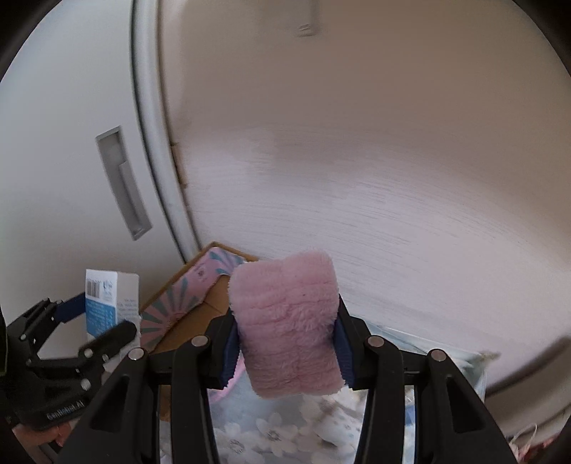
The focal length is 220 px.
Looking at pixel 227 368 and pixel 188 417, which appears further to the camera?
pixel 227 368

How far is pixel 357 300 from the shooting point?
0.353m

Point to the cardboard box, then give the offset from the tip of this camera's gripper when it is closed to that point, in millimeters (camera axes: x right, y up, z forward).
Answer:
(200, 303), offset (-171, -91, 287)

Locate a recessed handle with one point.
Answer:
(123, 186)

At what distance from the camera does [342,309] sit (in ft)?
0.319

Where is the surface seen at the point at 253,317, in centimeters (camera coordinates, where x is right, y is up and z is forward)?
(-1.3, -3.3, 9.2)

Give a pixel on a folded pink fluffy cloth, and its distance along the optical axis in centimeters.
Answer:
[289, 321], 9.2 centimeters

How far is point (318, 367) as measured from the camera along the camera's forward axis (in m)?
0.095

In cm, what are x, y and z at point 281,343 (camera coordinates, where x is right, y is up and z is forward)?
(-0.1, -4.6, 9.2)

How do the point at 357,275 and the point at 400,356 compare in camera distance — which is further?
the point at 357,275

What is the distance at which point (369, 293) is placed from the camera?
32.9cm

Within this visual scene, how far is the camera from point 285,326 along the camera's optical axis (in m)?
0.092

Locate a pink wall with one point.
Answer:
[357,161]

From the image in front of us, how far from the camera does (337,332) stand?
0.090 meters

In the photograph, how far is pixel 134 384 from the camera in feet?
0.152

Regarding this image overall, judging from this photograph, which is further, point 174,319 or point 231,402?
point 174,319

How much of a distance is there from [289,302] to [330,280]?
21 millimetres

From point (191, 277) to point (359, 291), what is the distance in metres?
0.300

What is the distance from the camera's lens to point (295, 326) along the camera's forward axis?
0.092 meters

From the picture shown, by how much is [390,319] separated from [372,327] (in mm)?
42
